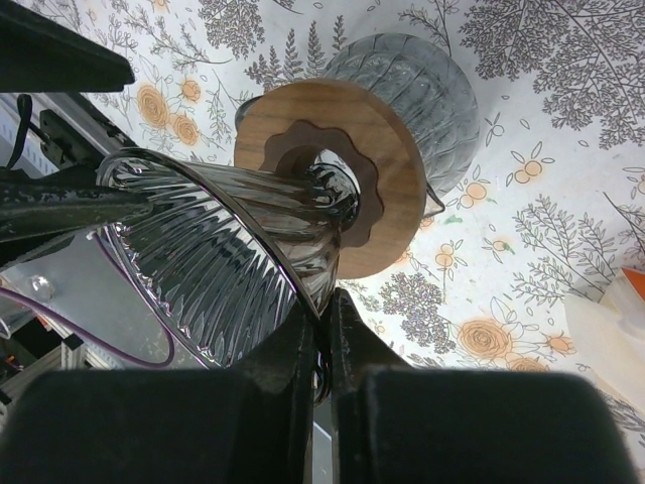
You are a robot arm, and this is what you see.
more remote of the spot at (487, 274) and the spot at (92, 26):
spot at (92, 26)
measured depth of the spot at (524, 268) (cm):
27.3
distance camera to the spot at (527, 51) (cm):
21.2
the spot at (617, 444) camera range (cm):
3.0
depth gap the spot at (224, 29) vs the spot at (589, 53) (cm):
9.1
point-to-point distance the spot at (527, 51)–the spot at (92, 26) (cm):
36.3
